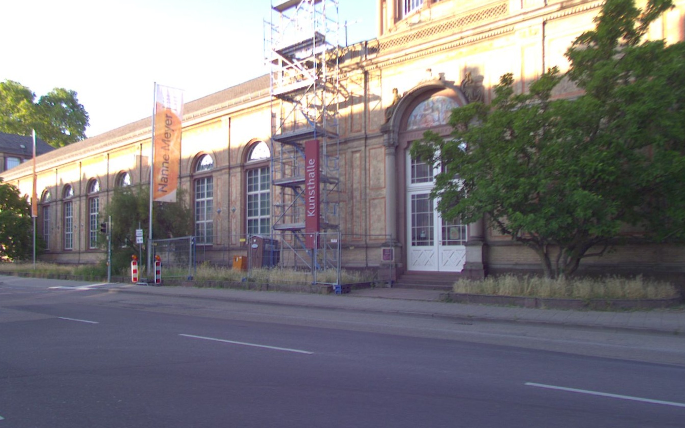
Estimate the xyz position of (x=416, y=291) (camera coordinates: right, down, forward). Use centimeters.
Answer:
(281, 291, 2008)

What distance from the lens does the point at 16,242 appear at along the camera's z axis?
4021 cm

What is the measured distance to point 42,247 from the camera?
140ft

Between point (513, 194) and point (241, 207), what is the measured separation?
59.0 feet

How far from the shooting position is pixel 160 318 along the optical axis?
41.9 feet

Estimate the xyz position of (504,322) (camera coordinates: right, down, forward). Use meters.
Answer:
(3.81, 2.53, 12.60)

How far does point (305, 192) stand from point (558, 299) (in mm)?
9844

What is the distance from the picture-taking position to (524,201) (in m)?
14.4

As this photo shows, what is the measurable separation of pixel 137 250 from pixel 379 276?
14903 mm

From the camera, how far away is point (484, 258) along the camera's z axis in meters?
19.3

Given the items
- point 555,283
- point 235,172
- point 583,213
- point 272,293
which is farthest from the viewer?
point 235,172

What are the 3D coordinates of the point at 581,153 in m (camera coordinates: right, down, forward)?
(6.58, -1.62, 15.21)

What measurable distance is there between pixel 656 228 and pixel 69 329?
50.8 ft

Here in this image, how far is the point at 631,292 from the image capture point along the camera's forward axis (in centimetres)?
1422

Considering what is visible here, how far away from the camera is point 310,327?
11.4 metres

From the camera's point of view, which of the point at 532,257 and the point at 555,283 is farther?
the point at 532,257

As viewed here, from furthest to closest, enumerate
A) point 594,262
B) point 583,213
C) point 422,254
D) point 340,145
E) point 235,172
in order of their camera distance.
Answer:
1. point 235,172
2. point 340,145
3. point 422,254
4. point 594,262
5. point 583,213

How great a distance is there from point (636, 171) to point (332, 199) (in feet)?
40.0

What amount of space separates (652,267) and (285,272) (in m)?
12.2

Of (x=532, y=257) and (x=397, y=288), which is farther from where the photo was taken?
(x=397, y=288)

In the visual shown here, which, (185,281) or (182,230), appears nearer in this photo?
(185,281)

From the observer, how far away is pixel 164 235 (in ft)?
86.9

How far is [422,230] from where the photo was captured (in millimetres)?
21514
